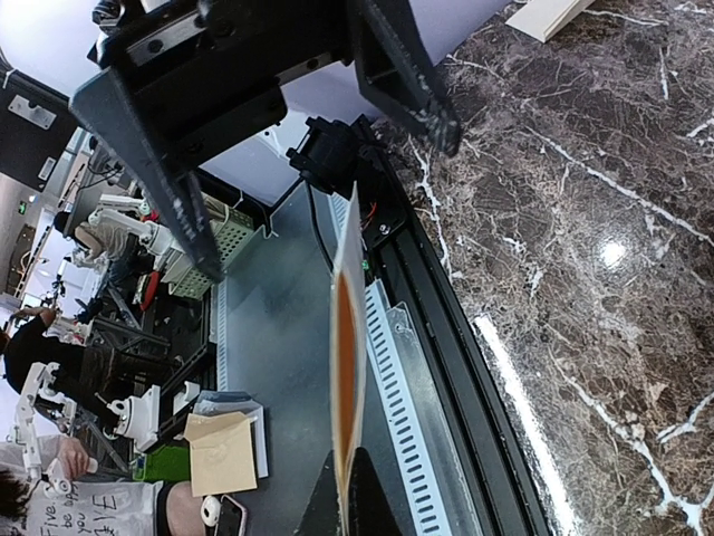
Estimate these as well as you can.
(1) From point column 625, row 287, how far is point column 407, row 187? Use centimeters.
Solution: 32.2 cm
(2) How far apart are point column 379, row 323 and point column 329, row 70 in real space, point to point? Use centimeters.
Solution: 44.8 cm
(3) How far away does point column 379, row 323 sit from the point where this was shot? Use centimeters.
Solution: 45.6 cm
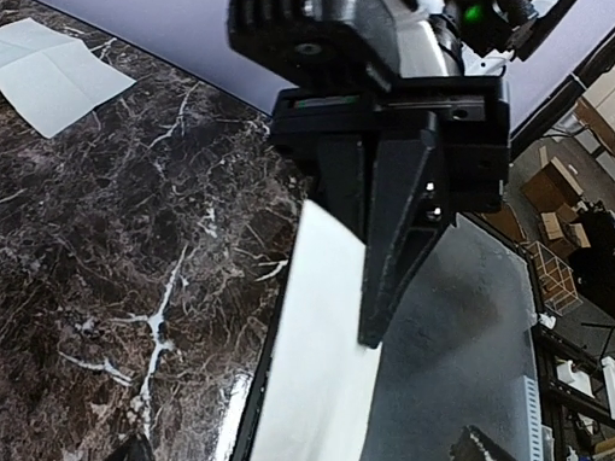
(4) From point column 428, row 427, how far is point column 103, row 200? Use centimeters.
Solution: 47.0 cm
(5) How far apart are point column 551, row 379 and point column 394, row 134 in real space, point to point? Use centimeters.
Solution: 71.0 cm
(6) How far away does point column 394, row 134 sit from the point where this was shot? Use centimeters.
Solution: 14.7 cm
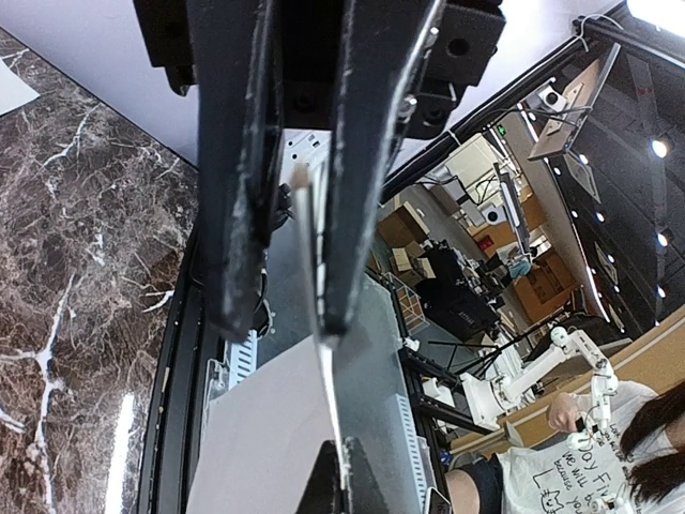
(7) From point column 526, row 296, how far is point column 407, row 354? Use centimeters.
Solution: 465.7 cm
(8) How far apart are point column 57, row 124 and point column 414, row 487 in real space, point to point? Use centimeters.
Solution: 78.2 cm
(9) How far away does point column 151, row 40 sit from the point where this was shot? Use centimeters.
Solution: 8.3 cm
